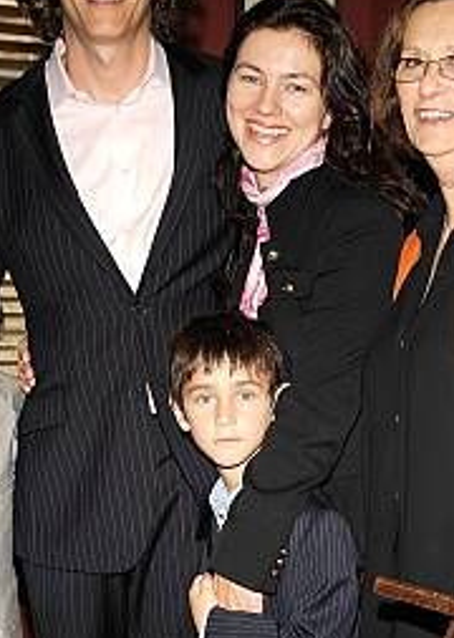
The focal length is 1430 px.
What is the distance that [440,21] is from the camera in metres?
1.96

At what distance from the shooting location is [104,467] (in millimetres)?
2308

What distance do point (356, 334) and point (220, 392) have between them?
0.75 ft

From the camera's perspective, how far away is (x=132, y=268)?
7.75 ft

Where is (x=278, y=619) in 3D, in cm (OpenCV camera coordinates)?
(7, 43, 200)

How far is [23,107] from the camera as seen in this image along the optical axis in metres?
2.46

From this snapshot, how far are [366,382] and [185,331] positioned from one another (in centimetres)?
28

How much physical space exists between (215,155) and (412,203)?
0.33 metres

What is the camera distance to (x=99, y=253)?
2.32 meters

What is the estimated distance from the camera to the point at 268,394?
2099 millimetres

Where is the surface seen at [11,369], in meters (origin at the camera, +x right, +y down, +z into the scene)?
(-0.61, 0.14, 4.07)

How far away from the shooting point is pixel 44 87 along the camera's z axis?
8.16 feet

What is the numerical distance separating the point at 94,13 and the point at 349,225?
1.82 ft

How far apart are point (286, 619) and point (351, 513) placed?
0.72 ft

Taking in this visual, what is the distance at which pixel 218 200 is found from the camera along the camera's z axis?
237 centimetres

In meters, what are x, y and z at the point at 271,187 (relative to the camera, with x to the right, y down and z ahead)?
(0.07, -0.20, 2.24)

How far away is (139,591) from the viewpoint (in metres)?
2.36

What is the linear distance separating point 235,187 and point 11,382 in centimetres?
52
